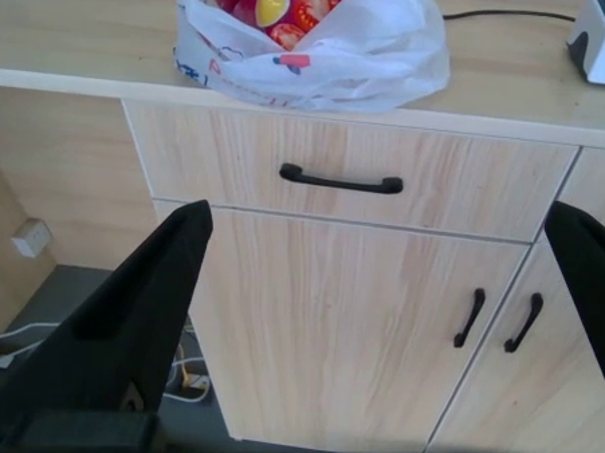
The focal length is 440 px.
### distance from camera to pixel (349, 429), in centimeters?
about 93.4 centimeters

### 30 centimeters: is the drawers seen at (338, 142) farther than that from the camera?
yes

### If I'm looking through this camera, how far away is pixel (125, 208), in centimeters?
about 131.0 centimeters

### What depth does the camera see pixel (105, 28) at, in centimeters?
about 55.1 centimeters

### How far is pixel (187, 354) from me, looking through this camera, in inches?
about 50.9 inches

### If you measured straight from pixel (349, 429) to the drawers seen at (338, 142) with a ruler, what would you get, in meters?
about 0.715 meters

